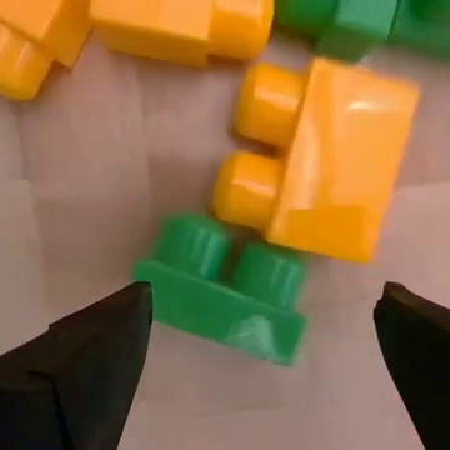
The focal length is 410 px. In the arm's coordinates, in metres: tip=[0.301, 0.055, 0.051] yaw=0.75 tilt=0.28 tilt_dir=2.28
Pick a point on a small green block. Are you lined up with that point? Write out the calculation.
Small green block: pixel (225, 288)
Going straight down, the gripper lands at: (254, 268)
Offset right in the picture ~ -0.011 m
Offset up in the picture ~ -0.007 m
Picture right, in the arm's axes = (cos(yaw), sin(yaw)) = (cos(0.75), sin(0.75)) = (0.732, 0.682)
Picture up, in the arm's axes = (-sin(yaw), cos(yaw)) = (-0.682, 0.732)
Move = offset right * picture right + offset up * picture up = -0.011 * (0.732, 0.682) + (-0.007) * (-0.682, 0.732) = (-0.003, -0.013) m
New position = tip + move = (0.301, 0.055) + (-0.003, -0.013) = (0.298, 0.042) m
Distance to move = sqrt((-0.003)**2 + (-0.013)**2) = 0.013 m
Lined up (within 0.02 m)? 0.013 < 0.02, so yes
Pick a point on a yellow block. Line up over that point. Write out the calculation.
Yellow block: pixel (328, 156)
Going straight down, the gripper lands at: (254, 268)
Offset right in the picture ~ 0.025 m
Offset up in the picture ~ 0.040 m
Picture right, in the arm's axes = (cos(yaw), sin(yaw)) = (cos(0.75), sin(0.75)) = (0.732, 0.682)
Picture up, in the arm's axes = (-sin(yaw), cos(yaw)) = (-0.682, 0.732)
Move = offset right * picture right + offset up * picture up = 0.025 * (0.732, 0.682) + 0.040 * (-0.682, 0.732) = (-0.009, 0.046) m
New position = tip + move = (0.301, 0.055) + (-0.009, 0.046) = (0.292, 0.101) m
Distance to move = sqrt((-0.009)**2 + 0.046**2) = 0.047 m
Lined up already (within 0.02 m)? 0.047 >= 0.02, so no
